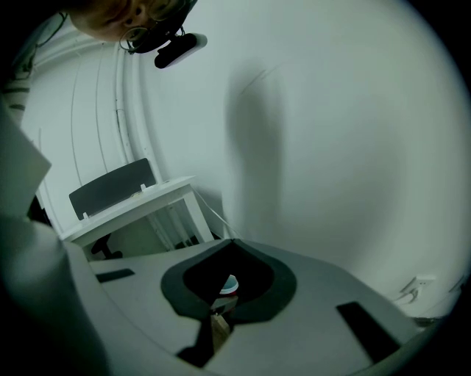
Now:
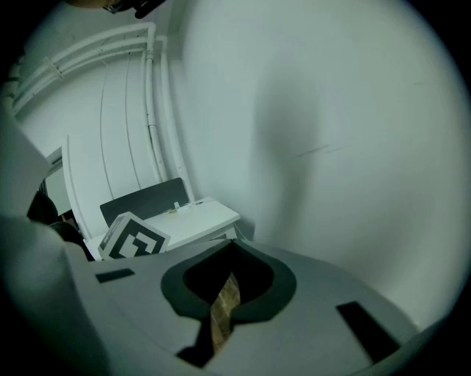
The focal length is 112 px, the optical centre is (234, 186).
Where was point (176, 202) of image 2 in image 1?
[142, 184]
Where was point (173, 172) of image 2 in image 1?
[139, 153]
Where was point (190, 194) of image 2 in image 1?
[157, 175]
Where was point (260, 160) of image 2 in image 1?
[214, 114]
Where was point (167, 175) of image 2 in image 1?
[133, 157]
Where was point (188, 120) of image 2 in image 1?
[156, 103]
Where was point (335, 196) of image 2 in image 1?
[287, 118]
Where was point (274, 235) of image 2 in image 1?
[240, 199]
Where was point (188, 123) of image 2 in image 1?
[156, 106]
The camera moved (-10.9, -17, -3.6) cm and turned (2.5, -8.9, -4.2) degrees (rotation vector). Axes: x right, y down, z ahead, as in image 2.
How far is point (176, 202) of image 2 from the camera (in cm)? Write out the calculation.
Match in image 1: (142, 184)
Lens distortion: too large to triangulate
Estimated depth ≈ 90.8 cm
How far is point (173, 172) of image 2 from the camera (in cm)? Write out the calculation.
Match in image 1: (139, 153)
Lens distortion: too large to triangulate
Estimated depth ≈ 100.4 cm
